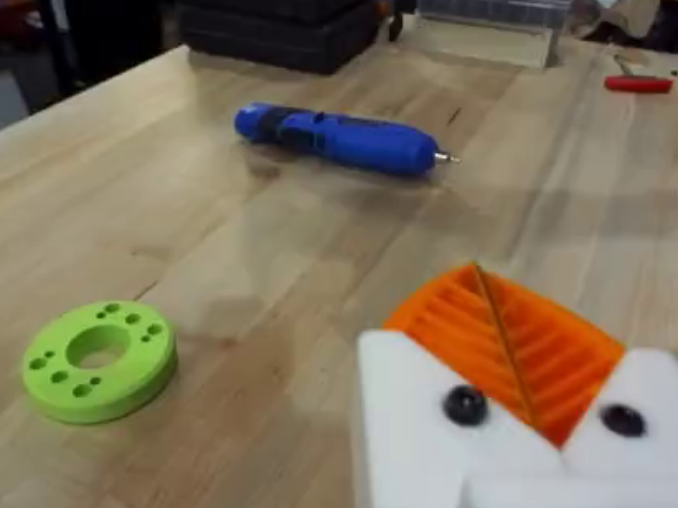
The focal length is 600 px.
the screwdriver at (x=381, y=145) distance from lens - 54.8 cm
longest side of the screwdriver at (x=381, y=145) - 22.6 cm
width of the screwdriver at (x=381, y=145) - 4.5 cm
